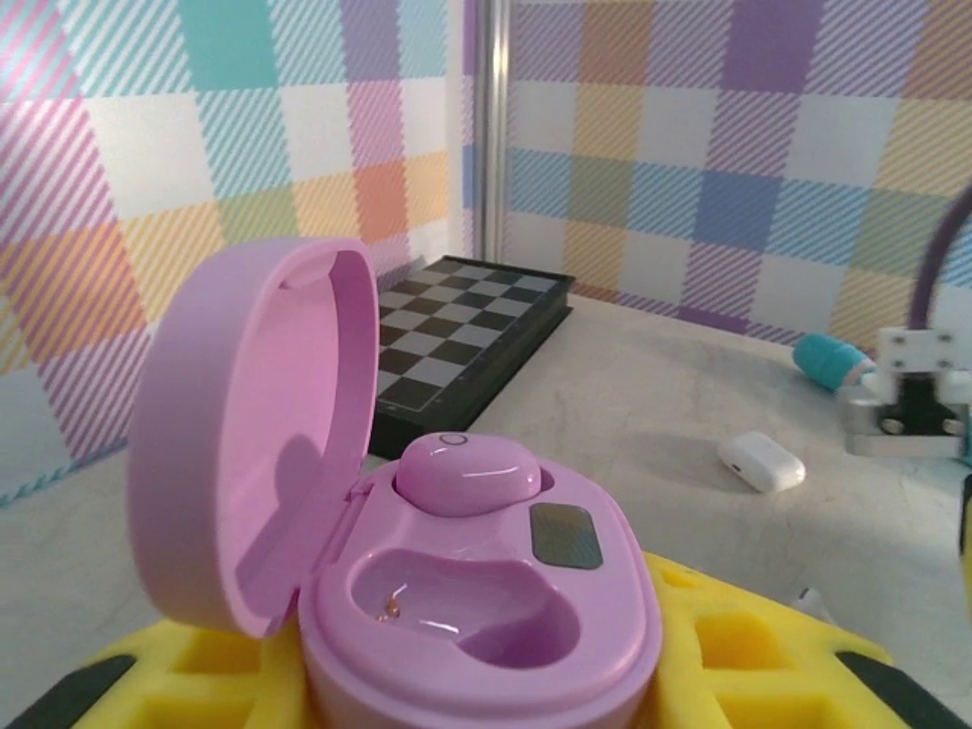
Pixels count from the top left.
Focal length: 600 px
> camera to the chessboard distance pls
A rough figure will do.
approx. 601 mm
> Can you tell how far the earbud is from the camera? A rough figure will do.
approx. 81 mm
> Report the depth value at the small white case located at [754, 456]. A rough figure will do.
approx. 440 mm
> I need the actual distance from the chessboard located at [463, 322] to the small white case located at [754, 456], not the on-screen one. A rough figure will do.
approx. 293 mm
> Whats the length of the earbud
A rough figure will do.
approx. 21 mm
